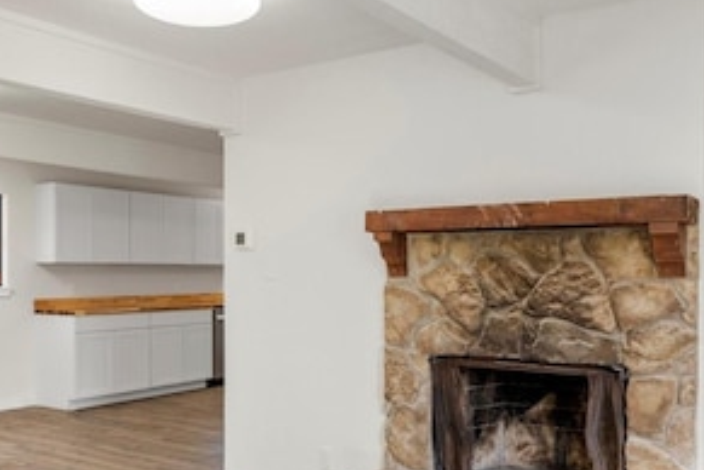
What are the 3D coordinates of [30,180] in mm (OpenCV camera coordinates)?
(-3104, -515, 7528)

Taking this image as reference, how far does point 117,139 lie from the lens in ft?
22.1

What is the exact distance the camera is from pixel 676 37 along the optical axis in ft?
10.7

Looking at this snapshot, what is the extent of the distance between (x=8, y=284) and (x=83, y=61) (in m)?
4.25

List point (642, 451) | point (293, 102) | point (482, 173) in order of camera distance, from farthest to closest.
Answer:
point (293, 102) > point (482, 173) > point (642, 451)

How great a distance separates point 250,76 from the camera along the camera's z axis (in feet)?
15.1

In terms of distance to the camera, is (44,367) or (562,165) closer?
(562,165)

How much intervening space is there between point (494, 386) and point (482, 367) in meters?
0.33

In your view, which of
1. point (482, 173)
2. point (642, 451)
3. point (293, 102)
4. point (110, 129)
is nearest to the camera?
point (642, 451)

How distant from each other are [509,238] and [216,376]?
6.07 m

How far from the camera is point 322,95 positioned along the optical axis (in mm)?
4335

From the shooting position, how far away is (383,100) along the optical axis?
410cm

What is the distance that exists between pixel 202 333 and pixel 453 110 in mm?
5560

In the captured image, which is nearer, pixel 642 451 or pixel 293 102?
pixel 642 451

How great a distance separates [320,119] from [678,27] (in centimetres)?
185

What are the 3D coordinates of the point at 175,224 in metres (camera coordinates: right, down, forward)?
(-1.97, -0.11, 8.72)

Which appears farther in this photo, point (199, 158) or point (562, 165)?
point (199, 158)

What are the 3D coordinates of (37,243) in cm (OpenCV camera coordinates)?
(-308, 9, 760)

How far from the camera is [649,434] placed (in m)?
3.16

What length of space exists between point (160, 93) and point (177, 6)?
1.26 meters

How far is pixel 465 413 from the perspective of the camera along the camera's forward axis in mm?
3731

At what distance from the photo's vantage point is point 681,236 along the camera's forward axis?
3.06 metres

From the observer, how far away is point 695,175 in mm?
3199
